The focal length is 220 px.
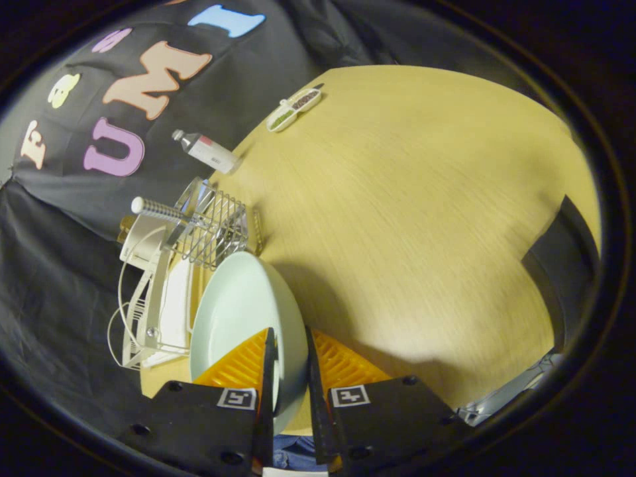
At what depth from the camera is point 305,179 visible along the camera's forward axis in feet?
0.843

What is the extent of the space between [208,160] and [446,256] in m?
0.489

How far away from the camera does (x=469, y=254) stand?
0.111 meters

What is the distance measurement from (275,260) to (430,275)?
6.03 inches

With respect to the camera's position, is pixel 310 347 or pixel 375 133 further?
pixel 375 133

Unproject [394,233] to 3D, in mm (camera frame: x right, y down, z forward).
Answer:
(56, -5, 153)

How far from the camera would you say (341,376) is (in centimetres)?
8.3

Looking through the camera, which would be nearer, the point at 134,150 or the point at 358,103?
the point at 358,103

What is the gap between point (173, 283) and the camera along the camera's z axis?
14.79 inches

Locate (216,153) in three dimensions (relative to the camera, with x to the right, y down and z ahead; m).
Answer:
(-0.219, -0.223, 0.415)

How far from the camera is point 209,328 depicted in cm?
21.9

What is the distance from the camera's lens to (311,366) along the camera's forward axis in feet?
0.300

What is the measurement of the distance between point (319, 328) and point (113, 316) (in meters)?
0.958

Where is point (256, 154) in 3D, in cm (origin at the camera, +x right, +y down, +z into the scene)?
(-12.7, -20.8, 42.1)

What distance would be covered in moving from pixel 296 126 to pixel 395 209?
308 millimetres

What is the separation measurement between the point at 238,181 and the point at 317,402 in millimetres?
432

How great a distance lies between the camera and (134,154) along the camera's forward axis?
0.559 metres

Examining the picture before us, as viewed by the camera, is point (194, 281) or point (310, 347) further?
point (194, 281)

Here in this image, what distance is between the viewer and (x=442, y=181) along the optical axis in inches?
5.63

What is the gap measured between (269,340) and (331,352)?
1.46 inches

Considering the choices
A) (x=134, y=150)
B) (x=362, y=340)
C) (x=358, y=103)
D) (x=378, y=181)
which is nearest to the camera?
(x=362, y=340)

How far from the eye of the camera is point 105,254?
673 millimetres

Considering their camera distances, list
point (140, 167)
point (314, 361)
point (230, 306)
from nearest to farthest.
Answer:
point (314, 361), point (230, 306), point (140, 167)
